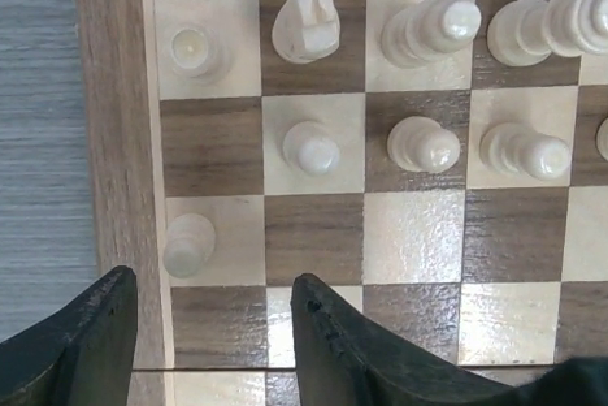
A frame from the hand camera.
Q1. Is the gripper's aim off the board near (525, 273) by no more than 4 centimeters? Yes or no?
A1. no

